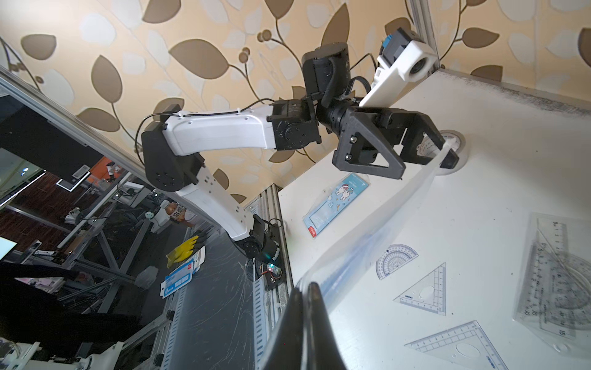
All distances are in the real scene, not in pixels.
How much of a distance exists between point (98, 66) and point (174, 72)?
19.3cm

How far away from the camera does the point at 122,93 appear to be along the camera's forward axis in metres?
0.611

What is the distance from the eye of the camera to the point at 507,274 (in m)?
0.318

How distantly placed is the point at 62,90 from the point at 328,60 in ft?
2.571

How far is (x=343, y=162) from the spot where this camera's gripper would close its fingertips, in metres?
0.190

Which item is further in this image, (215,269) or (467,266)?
(215,269)

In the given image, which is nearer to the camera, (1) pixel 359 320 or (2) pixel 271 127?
(2) pixel 271 127

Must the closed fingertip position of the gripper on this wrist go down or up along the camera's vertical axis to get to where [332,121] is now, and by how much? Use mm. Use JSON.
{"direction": "up", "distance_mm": 132}

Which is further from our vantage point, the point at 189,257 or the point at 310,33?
the point at 189,257

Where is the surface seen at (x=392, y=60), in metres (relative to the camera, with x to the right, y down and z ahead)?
(0.107, -0.130, 0.240)

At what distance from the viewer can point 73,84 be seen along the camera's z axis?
1.905 feet

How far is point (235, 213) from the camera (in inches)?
19.01

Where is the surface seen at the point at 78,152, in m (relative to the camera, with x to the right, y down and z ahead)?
(-0.817, -0.097, 0.758)

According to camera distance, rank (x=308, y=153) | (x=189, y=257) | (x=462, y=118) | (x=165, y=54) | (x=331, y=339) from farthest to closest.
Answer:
(x=189, y=257) → (x=308, y=153) → (x=165, y=54) → (x=462, y=118) → (x=331, y=339)

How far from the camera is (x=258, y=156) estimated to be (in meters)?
0.822

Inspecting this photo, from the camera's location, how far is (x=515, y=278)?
310 millimetres

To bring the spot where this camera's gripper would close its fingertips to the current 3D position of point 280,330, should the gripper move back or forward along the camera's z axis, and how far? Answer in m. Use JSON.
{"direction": "back", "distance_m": 0.025}

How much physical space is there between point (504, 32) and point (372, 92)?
49.0cm

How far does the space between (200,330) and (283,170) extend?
1.917 ft

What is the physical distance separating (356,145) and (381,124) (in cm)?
6.1

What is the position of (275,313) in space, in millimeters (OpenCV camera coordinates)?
(-62, 310, 518)

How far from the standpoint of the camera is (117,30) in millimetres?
535

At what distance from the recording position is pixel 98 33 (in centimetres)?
53.2

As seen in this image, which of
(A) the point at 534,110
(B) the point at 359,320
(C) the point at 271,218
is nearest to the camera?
(B) the point at 359,320

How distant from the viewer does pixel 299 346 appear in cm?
6.5

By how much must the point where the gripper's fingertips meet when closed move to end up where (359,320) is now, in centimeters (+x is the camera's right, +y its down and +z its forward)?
(11.3, 20.2, 30.8)

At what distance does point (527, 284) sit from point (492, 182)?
18.3 cm
